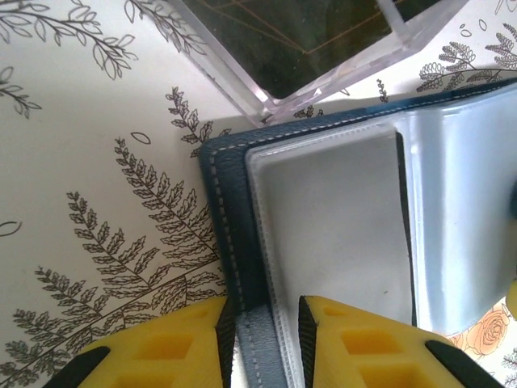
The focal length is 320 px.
Starting from the middle of the photo, should the arm slide right or left to avoid the card holder seen at (458, 143)?
A) right
B) left
B
To drop the card holder seen at (458, 143) out of the shot soonest, which way should the camera pan, right or left?
A) right
B) left
B
